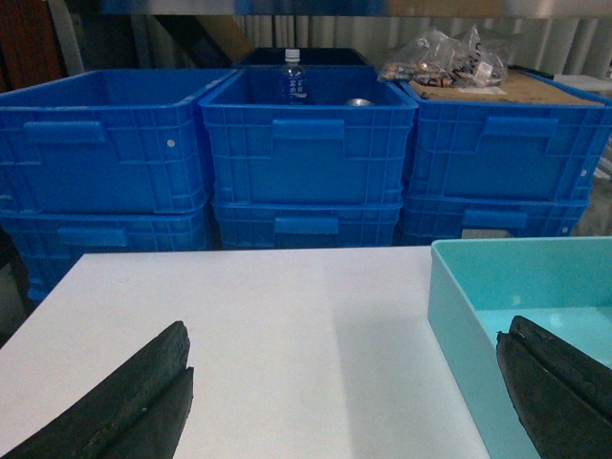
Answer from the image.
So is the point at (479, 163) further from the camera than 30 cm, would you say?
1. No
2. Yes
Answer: 2
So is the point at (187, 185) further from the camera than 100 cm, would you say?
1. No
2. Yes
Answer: 1
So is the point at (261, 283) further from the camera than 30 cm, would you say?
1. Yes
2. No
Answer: 1
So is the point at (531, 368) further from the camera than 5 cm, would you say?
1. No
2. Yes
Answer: 2
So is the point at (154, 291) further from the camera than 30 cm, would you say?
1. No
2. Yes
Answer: 2
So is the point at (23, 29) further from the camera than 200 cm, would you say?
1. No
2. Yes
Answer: 1
